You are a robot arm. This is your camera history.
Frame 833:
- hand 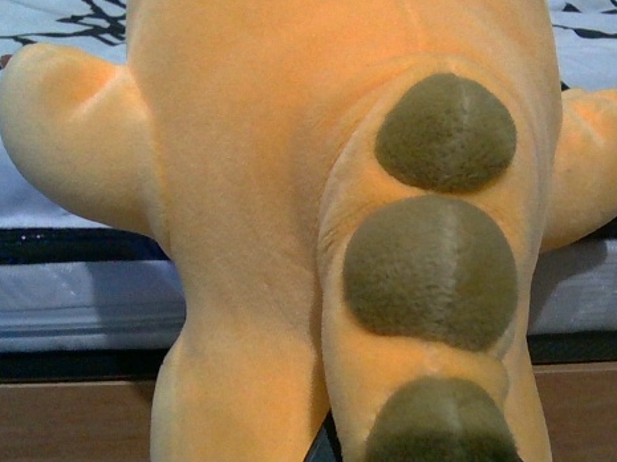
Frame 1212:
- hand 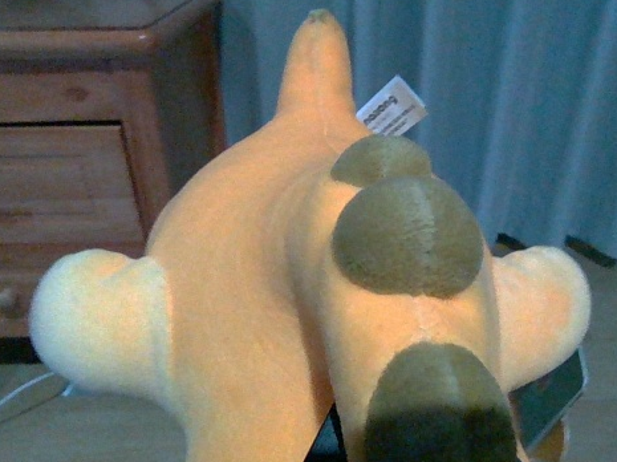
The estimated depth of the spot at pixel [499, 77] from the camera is 85.9 cm.
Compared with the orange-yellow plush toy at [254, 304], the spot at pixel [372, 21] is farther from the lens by 71.9 cm.
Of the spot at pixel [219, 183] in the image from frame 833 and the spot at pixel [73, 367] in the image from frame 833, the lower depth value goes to the spot at pixel [219, 183] in the image from frame 833.
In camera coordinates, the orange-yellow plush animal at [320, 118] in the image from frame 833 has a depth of 8.8 cm.
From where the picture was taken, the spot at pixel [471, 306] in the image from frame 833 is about 5.9 cm away.
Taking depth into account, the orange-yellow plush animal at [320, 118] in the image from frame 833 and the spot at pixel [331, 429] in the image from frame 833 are 4.9 cm apart.
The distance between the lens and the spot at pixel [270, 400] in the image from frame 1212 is 11.3 cm.
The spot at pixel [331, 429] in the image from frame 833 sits 7.0 cm from the camera.
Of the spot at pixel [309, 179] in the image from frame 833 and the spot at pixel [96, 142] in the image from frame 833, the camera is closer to the spot at pixel [309, 179] in the image from frame 833.
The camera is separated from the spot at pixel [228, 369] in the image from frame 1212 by 12.1 cm.
